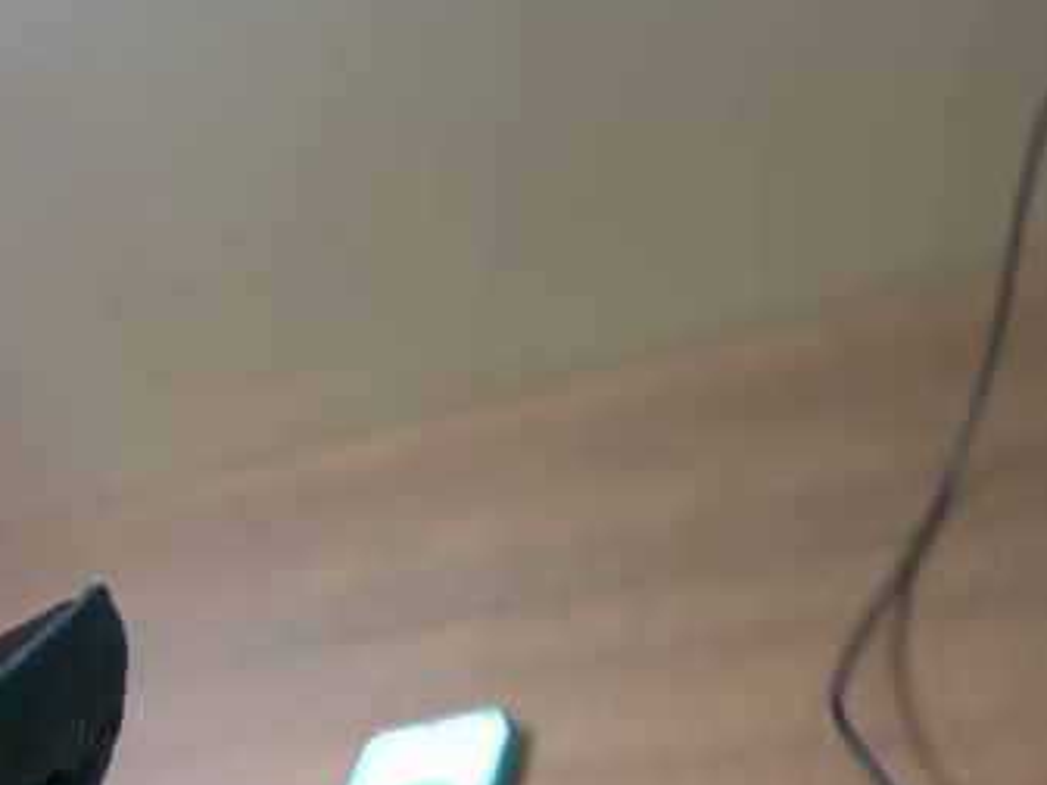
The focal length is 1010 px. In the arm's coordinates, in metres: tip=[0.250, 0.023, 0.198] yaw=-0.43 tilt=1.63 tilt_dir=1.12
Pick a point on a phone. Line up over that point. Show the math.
Phone: pixel (428, 780)
Spot straight below the gripper: below the image
Gap right in the image: about -0.155 m
Gap up in the image: about 0.215 m
Image right, in the arm's axes = (cos(yaw), sin(yaw)) = (cos(-0.43), sin(-0.43)) = (0.909, -0.417)
Image up, in the arm's axes = (-sin(yaw), cos(yaw)) = (0.417, 0.909)
Move = gap right * image right + gap up * image up = -0.155 * (0.909, -0.417) + 0.215 * (0.417, 0.909) = (-0.051, 0.260) m
Target = tip + move = (0.250, 0.023) + (-0.051, 0.260) = (0.199, 0.283) m
Length of the move = sqrt((-0.051)^2 + 0.260^2) = 0.265 m
Lined up already (within 0.02 m)? 0.265 >= 0.02, so no
